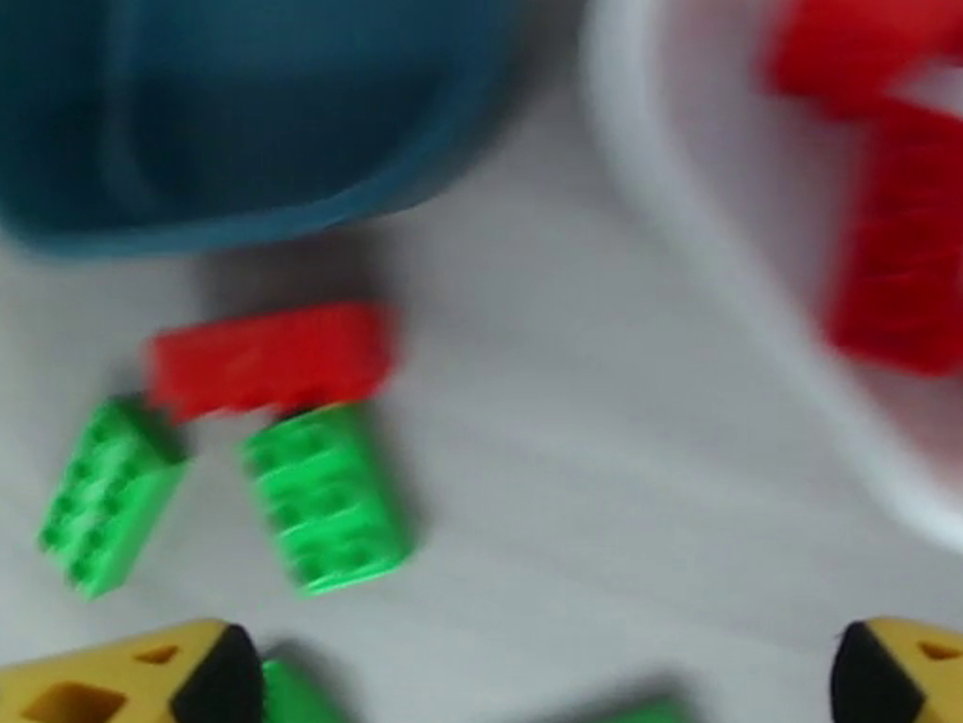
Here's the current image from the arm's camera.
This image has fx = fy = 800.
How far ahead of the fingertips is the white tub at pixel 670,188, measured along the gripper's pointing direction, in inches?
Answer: 3.0 inches
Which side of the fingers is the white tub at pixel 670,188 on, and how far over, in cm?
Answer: Right: 1.7 centimetres
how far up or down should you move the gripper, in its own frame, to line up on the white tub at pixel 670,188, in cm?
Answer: Up: 3.4 centimetres
